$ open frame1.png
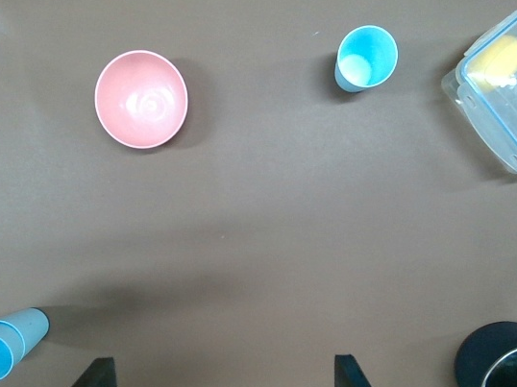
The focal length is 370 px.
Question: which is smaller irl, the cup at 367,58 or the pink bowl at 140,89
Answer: cup

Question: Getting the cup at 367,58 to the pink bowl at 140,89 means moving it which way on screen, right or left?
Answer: left

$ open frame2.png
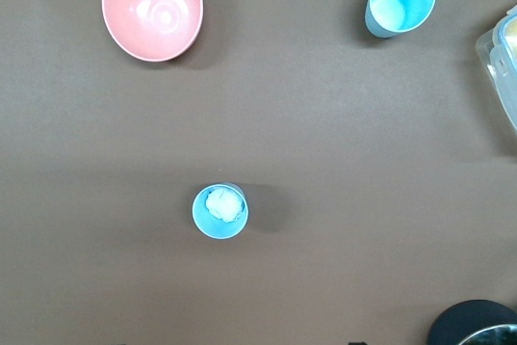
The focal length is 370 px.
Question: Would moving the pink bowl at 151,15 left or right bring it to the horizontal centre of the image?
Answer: right

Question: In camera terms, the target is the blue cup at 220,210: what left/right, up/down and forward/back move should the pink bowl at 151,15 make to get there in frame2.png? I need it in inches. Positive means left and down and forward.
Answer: [-3.6, +10.8, +2.0]

